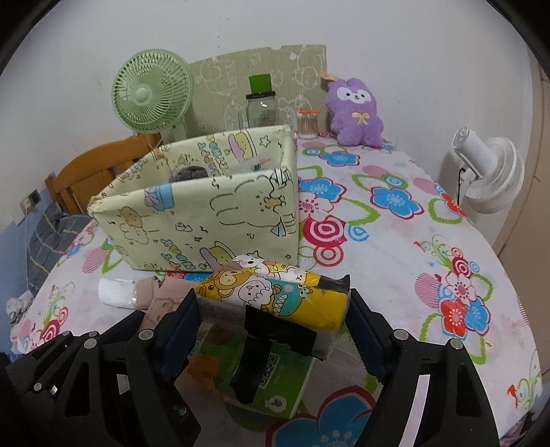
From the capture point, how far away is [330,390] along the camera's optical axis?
4.24 inches

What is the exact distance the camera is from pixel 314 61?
437 millimetres

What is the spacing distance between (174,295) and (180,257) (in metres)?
0.048

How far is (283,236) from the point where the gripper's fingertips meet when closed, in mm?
47

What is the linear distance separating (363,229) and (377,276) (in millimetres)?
67

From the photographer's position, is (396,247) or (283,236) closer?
(283,236)

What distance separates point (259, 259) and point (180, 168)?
0.226m

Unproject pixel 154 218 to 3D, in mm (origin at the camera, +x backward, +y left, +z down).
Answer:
(-153, 96, -14)

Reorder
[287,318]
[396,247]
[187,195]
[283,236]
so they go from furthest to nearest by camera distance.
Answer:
1. [396,247]
2. [283,236]
3. [187,195]
4. [287,318]

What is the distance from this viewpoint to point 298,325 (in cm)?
8.2

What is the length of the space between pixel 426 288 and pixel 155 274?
0.275 metres

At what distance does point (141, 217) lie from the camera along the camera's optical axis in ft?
0.500

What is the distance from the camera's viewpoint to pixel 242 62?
452 millimetres

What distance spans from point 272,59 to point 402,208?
0.530 m

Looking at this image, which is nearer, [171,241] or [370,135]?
[171,241]

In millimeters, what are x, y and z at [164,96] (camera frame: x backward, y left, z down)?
(-338, 234, -298)

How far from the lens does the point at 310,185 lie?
1.026 ft

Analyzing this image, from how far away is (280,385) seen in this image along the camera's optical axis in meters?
0.097

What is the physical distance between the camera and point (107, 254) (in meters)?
0.245

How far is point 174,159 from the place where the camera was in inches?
10.54

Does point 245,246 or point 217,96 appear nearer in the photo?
point 245,246

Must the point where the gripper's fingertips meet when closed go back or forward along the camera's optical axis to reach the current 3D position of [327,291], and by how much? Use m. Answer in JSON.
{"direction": "back", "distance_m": 0.034}

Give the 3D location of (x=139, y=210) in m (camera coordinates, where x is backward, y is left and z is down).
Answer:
(-0.146, 0.108, -0.021)

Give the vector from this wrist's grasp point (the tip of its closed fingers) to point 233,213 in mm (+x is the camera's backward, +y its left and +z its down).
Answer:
(-16, 29, -52)

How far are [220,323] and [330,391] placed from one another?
86mm

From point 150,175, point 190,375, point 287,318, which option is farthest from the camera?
point 150,175

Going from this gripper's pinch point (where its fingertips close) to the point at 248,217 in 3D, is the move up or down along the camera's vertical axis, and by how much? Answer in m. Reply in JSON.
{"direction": "up", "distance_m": 0.049}
